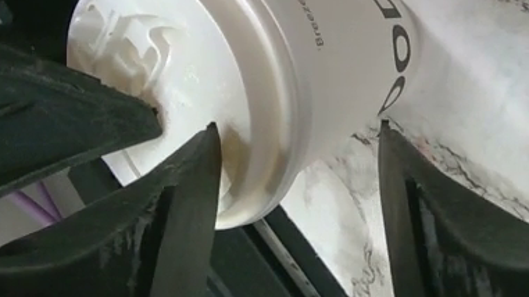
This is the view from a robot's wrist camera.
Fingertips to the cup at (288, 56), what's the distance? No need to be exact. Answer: approximately 1 inch
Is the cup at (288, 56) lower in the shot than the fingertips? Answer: no
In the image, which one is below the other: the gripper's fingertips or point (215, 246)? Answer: point (215, 246)
